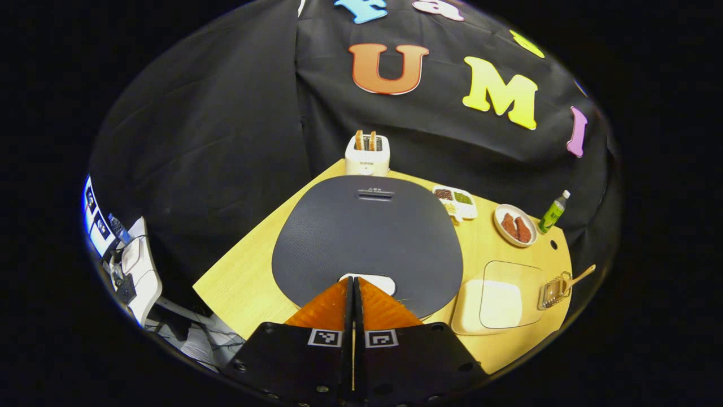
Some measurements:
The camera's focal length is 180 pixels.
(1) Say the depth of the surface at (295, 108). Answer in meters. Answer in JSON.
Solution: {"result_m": 0.688}
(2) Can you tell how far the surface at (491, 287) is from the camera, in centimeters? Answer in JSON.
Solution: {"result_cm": 27.4}
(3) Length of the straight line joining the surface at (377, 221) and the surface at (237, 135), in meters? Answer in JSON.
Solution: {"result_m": 0.704}
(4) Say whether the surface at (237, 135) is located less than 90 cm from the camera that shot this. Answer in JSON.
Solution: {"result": true}
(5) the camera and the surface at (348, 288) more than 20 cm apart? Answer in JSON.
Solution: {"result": false}
